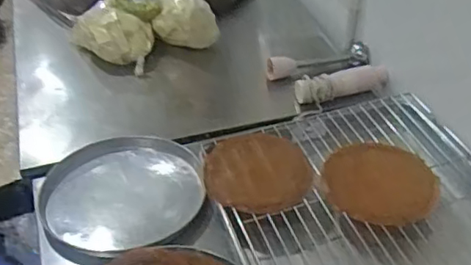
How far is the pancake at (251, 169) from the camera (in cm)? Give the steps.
Edge pixels: (203, 173), (313, 173)
Actual span ≈ 17.2 cm
Span in pixels = 313 − 203 = 110 px
Focal length ≈ 580 px
Depth = focal length × actual span ÷ span in pixels = 580 × 17.2 ÷ 110 = 90.7 cm
